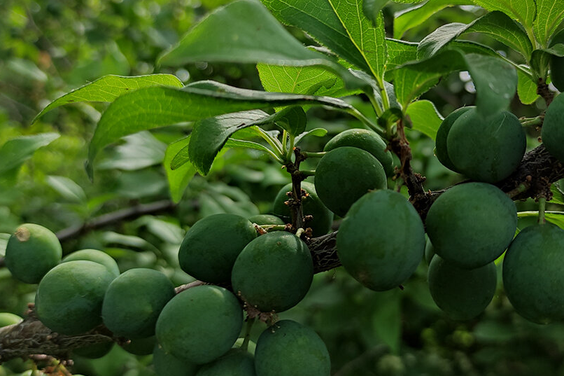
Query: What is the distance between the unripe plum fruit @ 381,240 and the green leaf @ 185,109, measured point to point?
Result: In the real scene, the unripe plum fruit @ 381,240 and the green leaf @ 185,109 are separated by 2.3 inches, point to point.
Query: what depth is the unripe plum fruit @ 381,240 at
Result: From the viewpoint of this photo, the unripe plum fruit @ 381,240 is 7.1 inches away.
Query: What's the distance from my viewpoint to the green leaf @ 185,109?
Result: The image puts the green leaf @ 185,109 at a depth of 7.1 inches.
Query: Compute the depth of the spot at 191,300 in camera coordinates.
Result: The spot at 191,300 is at a depth of 7.9 inches.
